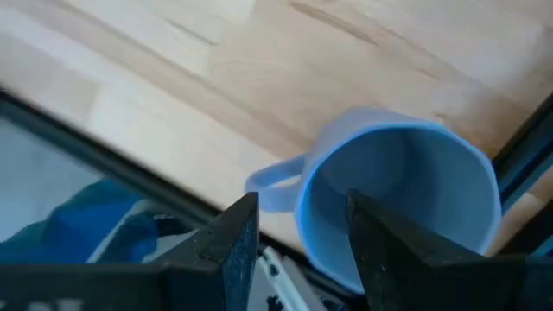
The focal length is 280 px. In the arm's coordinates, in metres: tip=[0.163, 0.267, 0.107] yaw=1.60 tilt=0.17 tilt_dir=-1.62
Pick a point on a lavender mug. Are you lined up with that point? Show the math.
Lavender mug: pixel (406, 199)
Spot straight below the gripper: (315, 130)
Offset right in the image ~ 0.069 m
Offset up in the image ~ -0.043 m
Image right, in the arm's axes = (cos(yaw), sin(yaw)) = (cos(1.60), sin(1.60)) = (-0.029, 1.000)
Image up, in the arm's axes = (-sin(yaw), cos(yaw)) = (-1.000, -0.029)
Move = offset right * image right + offset up * image up = 0.069 * (-0.029, 1.000) + (-0.043) * (-1.000, -0.029) = (0.041, 0.070) m
Goal = tip + move = (0.163, 0.267) + (0.041, 0.070) = (0.204, 0.337) m
Length of the move = sqrt(0.041**2 + 0.070**2) = 0.081 m
Lined up (within 0.02 m)? 0.081 >= 0.02, so no
